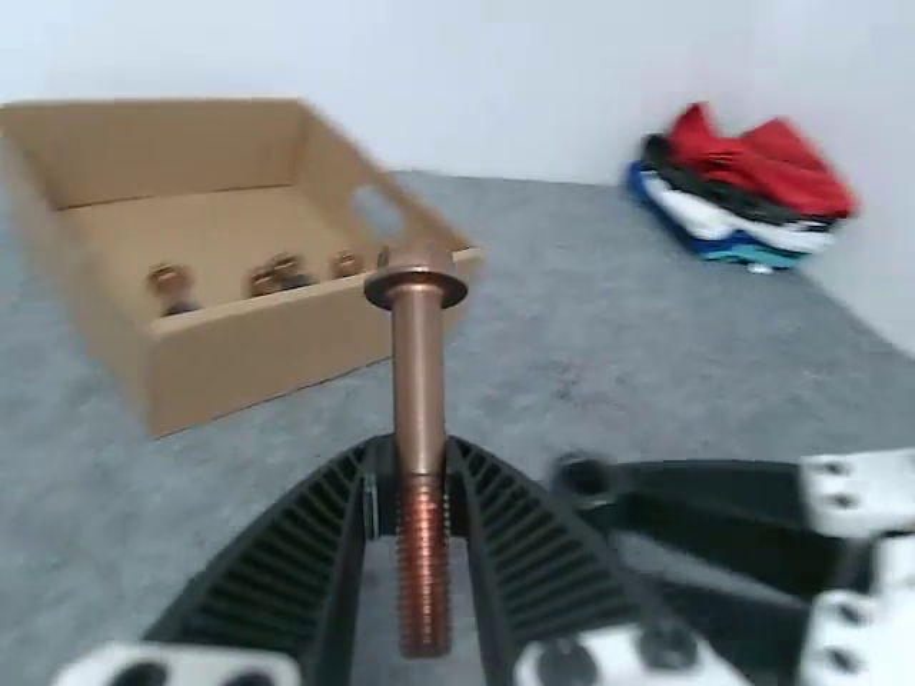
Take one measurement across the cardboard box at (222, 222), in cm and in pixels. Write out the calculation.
Physical size ≈ 20.1 cm
Opposite edges: (53, 281), (378, 169)
Size in pixels = √((378 − 53)² + (281 − 169)²) = 344 px
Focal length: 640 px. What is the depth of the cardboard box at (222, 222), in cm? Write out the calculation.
Distance = focal length × physical size ÷ size in pixels = 640 × 20.1 ÷ 344 = 37.4 cm
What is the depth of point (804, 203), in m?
0.627
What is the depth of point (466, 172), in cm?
60.6
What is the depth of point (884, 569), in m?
0.121
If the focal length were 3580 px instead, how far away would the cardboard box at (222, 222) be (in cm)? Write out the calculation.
Distance = focal length × physical size ÷ size in pixels = 3580 × 20.1 ÷ 344 = 209.2 cm
